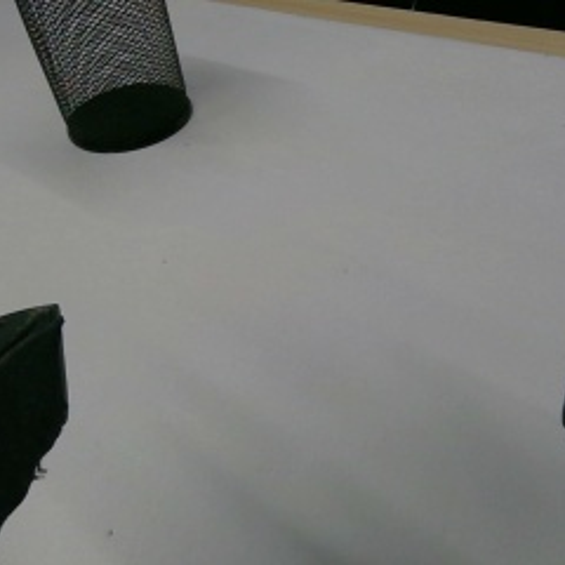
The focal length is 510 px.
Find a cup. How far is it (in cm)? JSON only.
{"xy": [107, 64], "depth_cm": 28.6}
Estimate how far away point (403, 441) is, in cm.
16.4
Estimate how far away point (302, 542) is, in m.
0.148
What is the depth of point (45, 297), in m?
0.235
